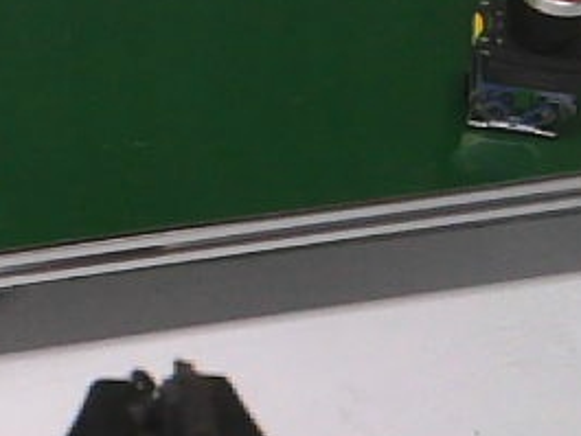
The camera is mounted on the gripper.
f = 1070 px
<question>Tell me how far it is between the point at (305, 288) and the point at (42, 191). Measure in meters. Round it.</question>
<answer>0.12</answer>
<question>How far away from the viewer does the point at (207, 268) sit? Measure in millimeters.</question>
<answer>437</answer>
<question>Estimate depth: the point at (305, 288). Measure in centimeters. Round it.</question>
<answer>44</answer>
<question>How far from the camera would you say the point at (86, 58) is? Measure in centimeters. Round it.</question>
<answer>40</answer>
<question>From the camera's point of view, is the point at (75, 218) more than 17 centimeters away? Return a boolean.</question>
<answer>true</answer>
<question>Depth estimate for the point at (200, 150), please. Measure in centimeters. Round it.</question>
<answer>38</answer>
